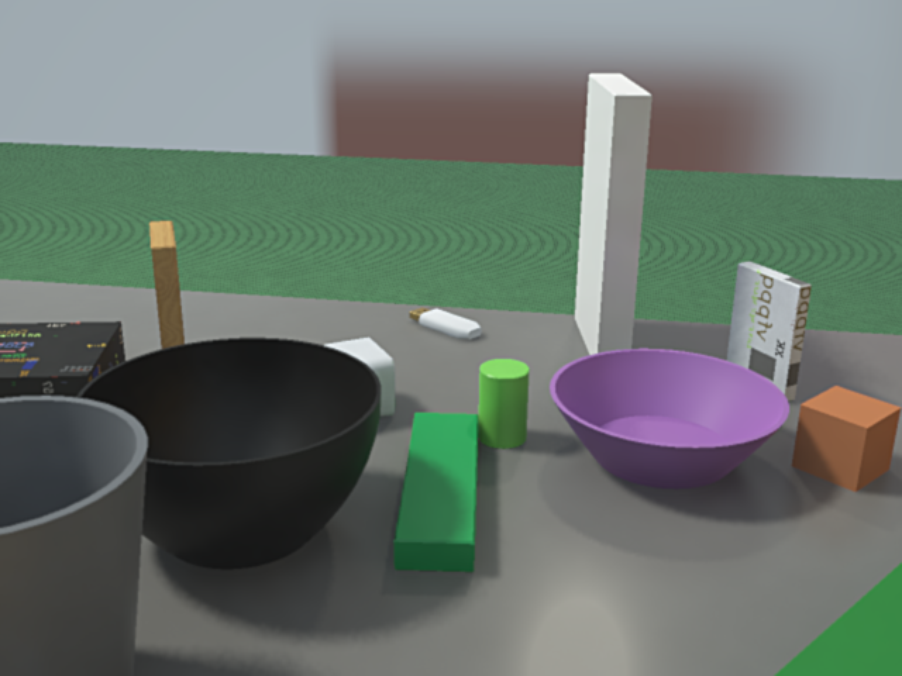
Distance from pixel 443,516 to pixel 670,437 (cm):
14.3
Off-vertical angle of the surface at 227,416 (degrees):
27
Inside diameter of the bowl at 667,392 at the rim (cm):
10.5
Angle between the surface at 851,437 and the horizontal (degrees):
90
